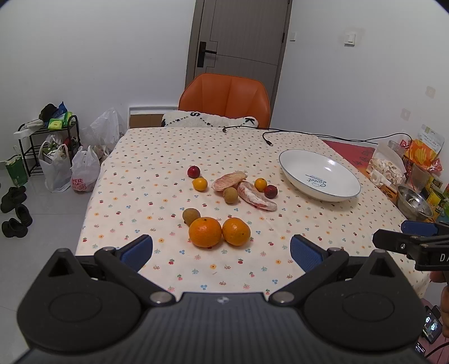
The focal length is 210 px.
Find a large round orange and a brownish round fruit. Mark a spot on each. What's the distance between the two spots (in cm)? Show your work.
Large round orange: at (204, 230), depth ≈ 26.5 cm
Brownish round fruit: at (229, 193), depth ≈ 35.7 cm
Gap across the image ≈ 5.7 cm
Depth gap = 35.7 − 26.5 = 9.2 cm
Total distance = √(gap across the image² + depth gap²) = √(5.7² + 9.2²) = 10.8 cm
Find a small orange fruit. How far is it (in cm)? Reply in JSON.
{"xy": [200, 183], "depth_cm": 37.8}
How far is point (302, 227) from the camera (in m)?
0.34
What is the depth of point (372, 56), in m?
0.81
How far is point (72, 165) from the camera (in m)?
1.27
